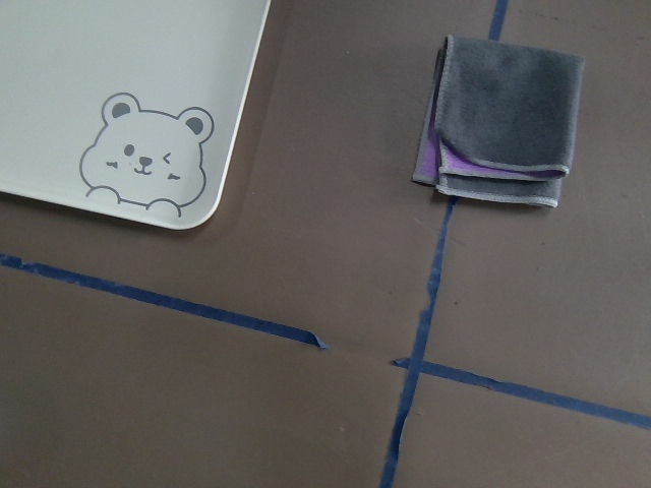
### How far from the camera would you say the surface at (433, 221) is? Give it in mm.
399

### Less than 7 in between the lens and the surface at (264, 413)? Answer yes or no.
no

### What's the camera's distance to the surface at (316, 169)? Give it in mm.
407

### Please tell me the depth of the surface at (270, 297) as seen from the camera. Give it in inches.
15.6

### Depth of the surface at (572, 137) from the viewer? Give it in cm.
37.7

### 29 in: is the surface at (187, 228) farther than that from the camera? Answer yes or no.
no

